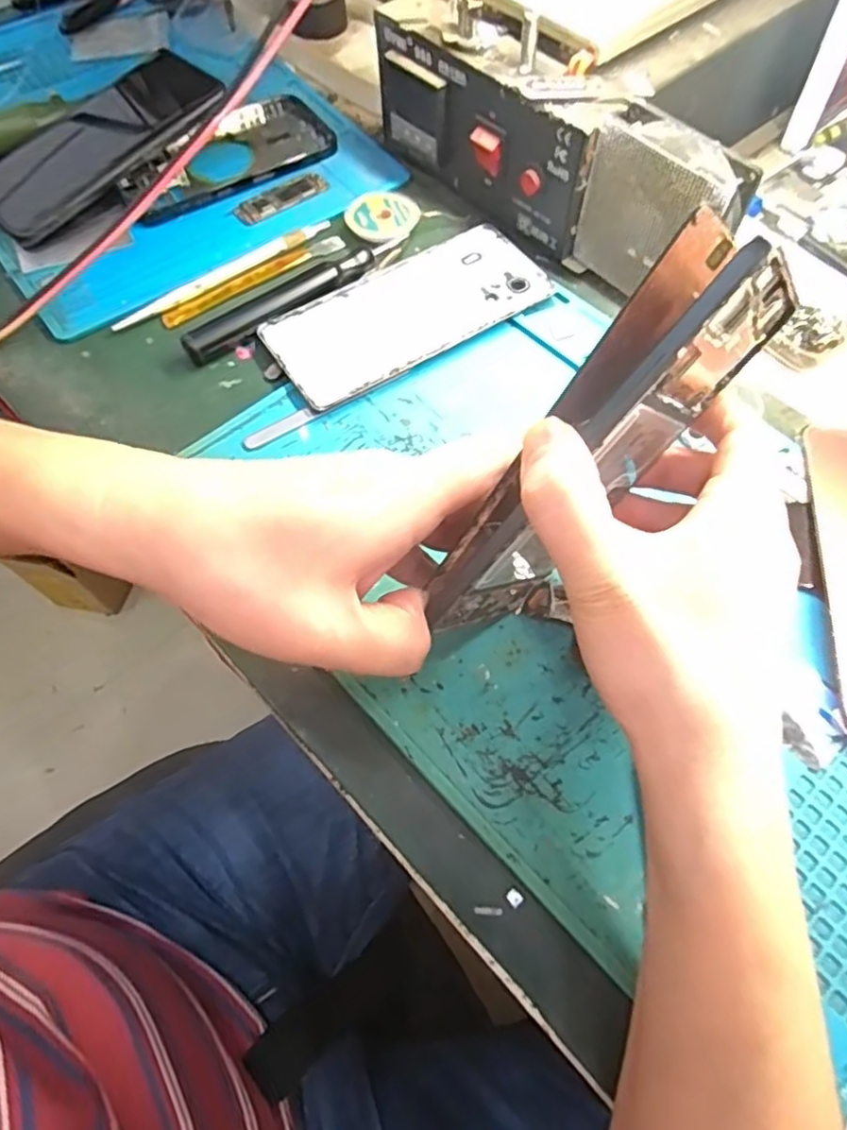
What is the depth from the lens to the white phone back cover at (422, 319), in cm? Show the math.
Edge pixels: (284, 374), (528, 257)
True size parallel to the image plane ≈ 15.6 cm
Size in pixels = √((528 − 284)² + (374 − 257)²) = 271 px
Focal length ≈ 670 px
Depth = focal length × true size / size in pixels = 670 × 15.6 / 271 = 38.6 cm
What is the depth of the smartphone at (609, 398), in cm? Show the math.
Edge pixels: (761, 237), (480, 620)
True size parallel to the image plane ≈ 17.0 cm
Size in pixels = √((761 − 480)² + (620 − 237)²) = 475 px
Depth = focal length × true size / size in pixels = 670 × 17.0 / 475 = 24.0 cm
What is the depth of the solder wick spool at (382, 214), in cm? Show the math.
Edge pixels: (343, 217), (421, 217)
True size parallel to the image plane ≈ 4.9 cm
Size in pixels = 421 − 343 = 78 px
Depth = focal length × true size / size in pixels = 670 × 4.9 / 78 = 42.1 cm
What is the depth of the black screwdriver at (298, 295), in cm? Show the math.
Edge pixels: (185, 352), (404, 240)
True size parallel to the image plane ≈ 14.4 cm
Size in pixels = √((404 − 185)² + (352 − 240)²) = 246 px
Depth = focal length × true size / size in pixels = 670 × 14.4 / 246 = 39.2 cm
